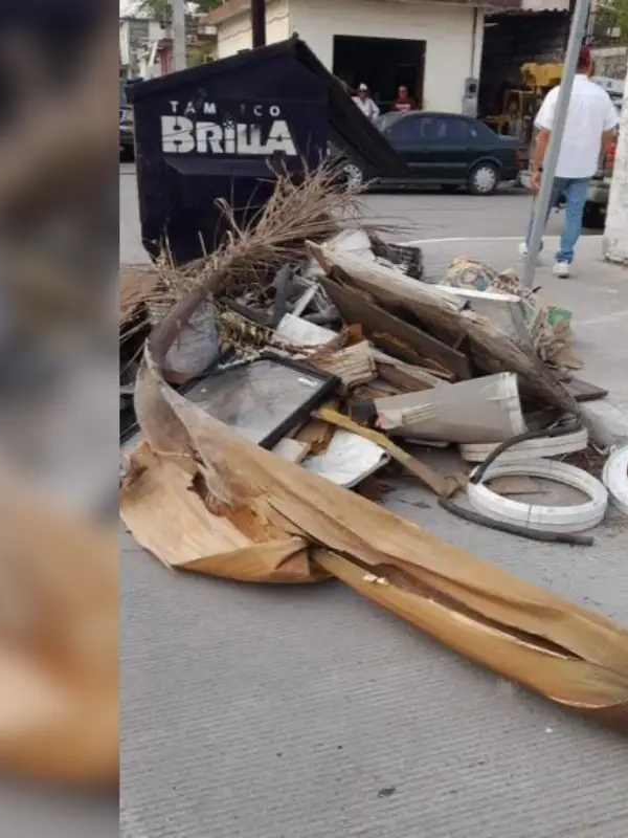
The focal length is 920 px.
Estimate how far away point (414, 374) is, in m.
4.781
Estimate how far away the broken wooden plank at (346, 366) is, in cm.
478.5
